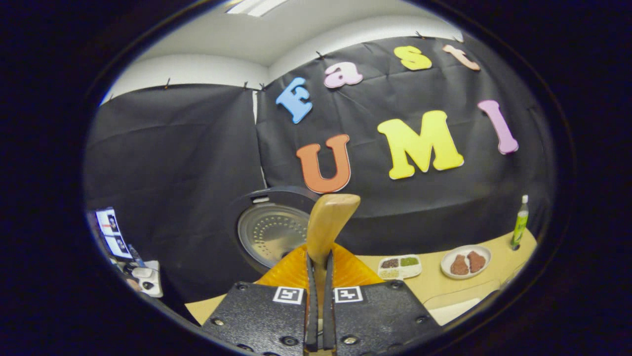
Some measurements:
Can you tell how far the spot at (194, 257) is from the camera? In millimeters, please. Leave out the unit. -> 603
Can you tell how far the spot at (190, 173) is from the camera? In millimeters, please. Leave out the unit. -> 681
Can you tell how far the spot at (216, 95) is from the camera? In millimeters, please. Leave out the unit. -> 787
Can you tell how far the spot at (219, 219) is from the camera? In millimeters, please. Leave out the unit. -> 750
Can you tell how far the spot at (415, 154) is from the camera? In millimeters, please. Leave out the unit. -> 565
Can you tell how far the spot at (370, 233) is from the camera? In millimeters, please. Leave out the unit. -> 668
